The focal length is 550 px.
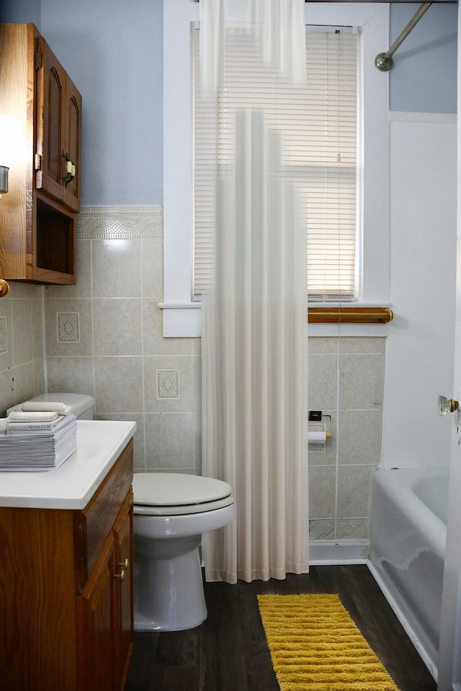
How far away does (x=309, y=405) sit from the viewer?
8.08ft

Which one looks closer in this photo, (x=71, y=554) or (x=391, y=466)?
(x=71, y=554)

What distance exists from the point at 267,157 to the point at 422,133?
73 centimetres

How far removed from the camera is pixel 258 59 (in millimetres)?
2186

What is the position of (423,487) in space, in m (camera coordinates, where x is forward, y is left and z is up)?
(2.41, -0.84, -0.62)

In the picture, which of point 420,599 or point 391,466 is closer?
point 420,599

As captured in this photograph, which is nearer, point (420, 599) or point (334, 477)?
point (420, 599)

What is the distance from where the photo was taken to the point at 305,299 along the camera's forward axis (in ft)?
7.32

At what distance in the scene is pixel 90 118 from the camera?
2326 millimetres

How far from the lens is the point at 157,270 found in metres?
2.38

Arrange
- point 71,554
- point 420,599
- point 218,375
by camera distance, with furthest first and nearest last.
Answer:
1. point 218,375
2. point 420,599
3. point 71,554

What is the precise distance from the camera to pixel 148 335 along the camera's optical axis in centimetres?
240

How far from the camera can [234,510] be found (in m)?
2.02

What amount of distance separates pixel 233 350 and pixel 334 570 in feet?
3.62

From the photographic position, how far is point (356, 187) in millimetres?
2400

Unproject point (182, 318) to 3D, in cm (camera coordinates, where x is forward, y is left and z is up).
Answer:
(239, 21, 12)

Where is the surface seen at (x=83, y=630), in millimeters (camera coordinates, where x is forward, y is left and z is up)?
(1074, 284, -551)

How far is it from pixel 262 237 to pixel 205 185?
31 centimetres

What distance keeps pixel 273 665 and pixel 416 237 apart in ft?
5.82

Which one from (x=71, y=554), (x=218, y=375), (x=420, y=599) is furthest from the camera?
(x=218, y=375)

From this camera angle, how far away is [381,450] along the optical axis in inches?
98.5

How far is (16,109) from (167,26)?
941 mm

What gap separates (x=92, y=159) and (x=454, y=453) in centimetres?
181
